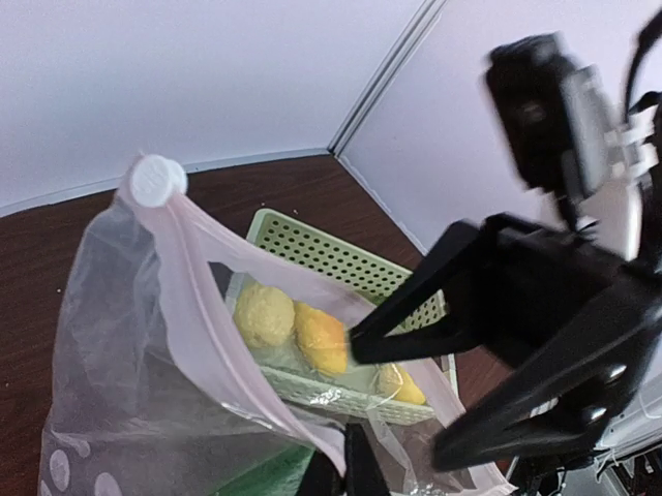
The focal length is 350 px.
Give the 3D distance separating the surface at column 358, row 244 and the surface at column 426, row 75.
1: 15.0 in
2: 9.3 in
1
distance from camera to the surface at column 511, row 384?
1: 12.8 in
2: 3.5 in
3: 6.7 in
2
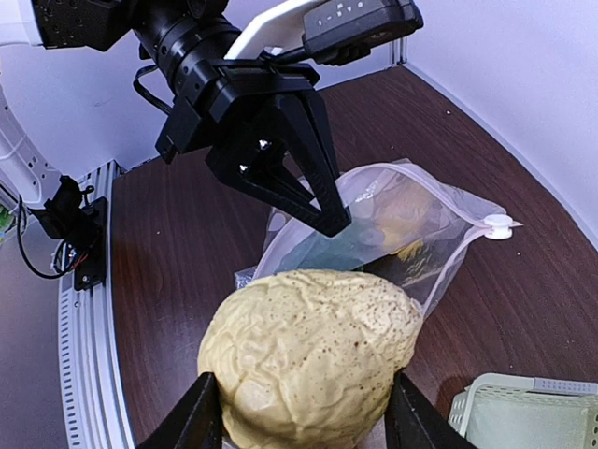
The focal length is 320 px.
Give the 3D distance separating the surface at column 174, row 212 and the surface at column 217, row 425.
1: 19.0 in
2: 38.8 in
1
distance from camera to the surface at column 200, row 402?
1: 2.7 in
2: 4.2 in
1
